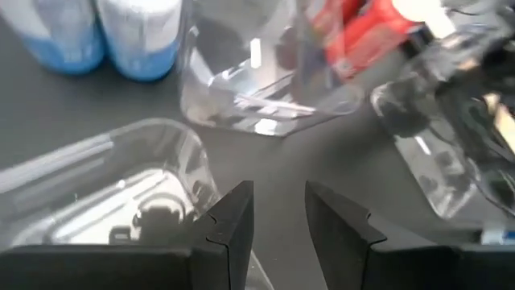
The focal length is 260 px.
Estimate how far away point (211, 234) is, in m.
0.06
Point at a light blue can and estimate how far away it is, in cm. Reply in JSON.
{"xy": [140, 21], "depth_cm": 19.3}
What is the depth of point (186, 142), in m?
0.28
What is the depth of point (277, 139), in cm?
32.4
